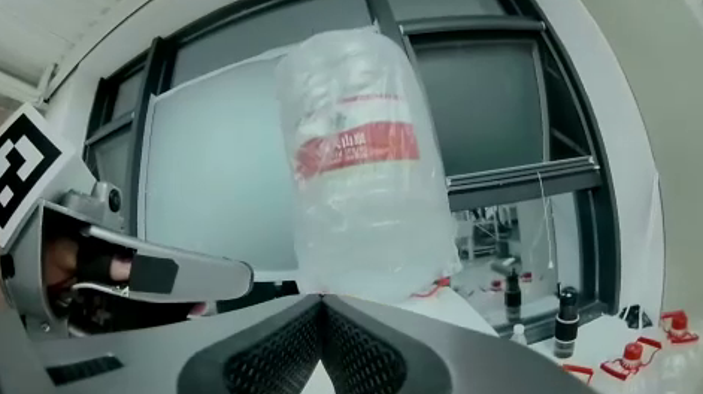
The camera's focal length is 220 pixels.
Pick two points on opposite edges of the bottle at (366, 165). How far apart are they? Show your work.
Physical size ≈ 22.1 cm
Edges: (293, 177), (439, 155)
Size in the image = √((439 - 293)² + (177 - 155)²) = 148 px
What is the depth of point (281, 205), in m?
1.032
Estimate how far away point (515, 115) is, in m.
0.891
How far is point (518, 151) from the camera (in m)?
0.876
